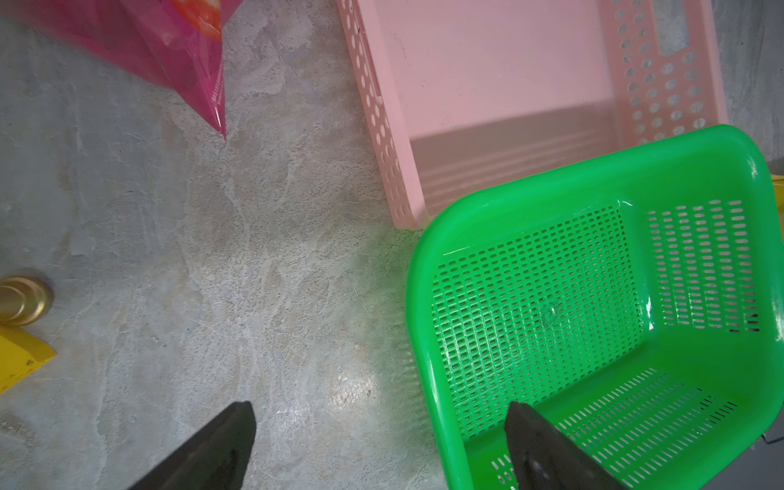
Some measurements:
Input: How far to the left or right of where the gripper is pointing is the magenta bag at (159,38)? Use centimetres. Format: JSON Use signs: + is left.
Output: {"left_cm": 10.8}
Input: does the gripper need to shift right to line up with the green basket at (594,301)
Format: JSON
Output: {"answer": true}
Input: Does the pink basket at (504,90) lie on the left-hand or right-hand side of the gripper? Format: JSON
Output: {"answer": "right"}
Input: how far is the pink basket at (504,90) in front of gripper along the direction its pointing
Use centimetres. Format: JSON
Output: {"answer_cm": 26.3}
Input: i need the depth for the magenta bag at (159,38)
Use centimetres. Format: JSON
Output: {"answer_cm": 13.2}
